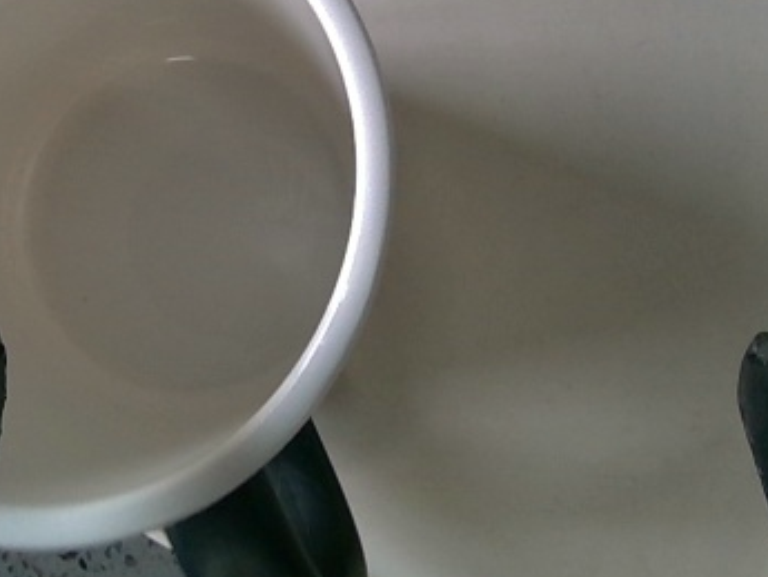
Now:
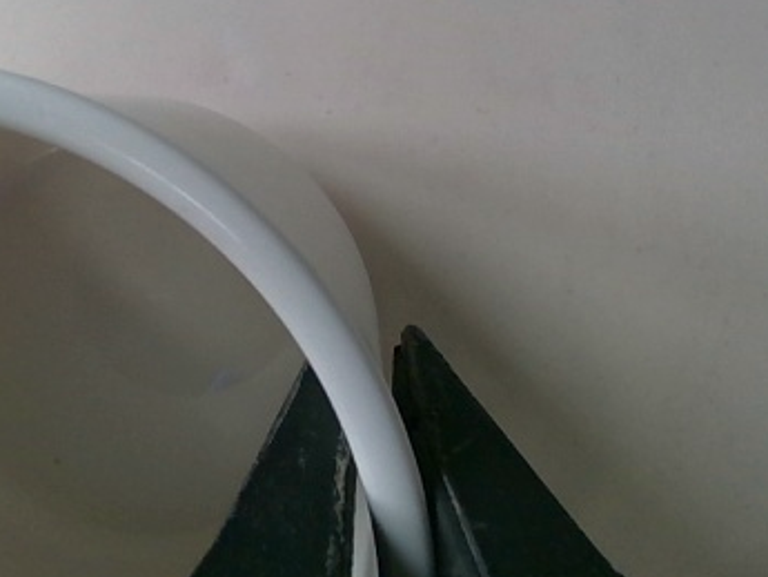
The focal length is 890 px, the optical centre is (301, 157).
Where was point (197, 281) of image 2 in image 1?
[302, 193]
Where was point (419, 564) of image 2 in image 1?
on the gripper
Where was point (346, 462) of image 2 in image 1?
on the gripper
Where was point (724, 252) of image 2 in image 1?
[707, 20]
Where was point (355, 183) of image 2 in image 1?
[398, 75]
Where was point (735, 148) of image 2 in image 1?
out of view
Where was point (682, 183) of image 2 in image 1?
out of view
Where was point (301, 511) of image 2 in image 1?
on the gripper
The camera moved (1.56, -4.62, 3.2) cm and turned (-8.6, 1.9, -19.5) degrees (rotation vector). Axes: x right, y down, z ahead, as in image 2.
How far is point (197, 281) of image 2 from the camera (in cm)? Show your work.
Match in image 1: (302, 193)
Lens distortion: small
Without the rotation = (302, 193) rotated by (8.6, -1.9, 19.5) degrees = (283, 55)
Disparity in y = 55 - 281 = -226 px
Pixels from centre = 55 - 157 = -102 px
Depth = (focal length * move down - pixels from centre * move ahead) / disparity = (890 * (-4.62) - (-102) * 3.2) / (-226) = (-4111.8 - (-326.4)) / (-226) = -3785.4 / (-226) = 16.7 cm
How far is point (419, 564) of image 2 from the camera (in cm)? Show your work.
Match in image 1: it moves with the camera, so can't triangulate
Depth ~ 7.2 cm
